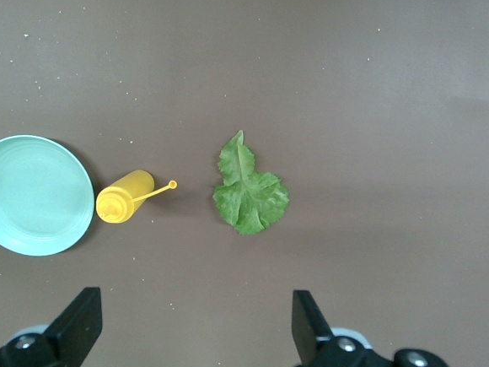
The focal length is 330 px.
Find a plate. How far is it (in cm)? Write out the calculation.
Location: (30, 191)
Edge pixels: (31, 135), (31, 255)
Apparent span = 255 − 135 = 120 px
Actual span ≈ 19.7 cm
Distance from the camera = focal length × actual span / apparent span = 330 × 19.7 / 120 = 54.2 cm
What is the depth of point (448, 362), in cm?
60.8
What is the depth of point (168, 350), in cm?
59.8
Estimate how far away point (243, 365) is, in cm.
60.6
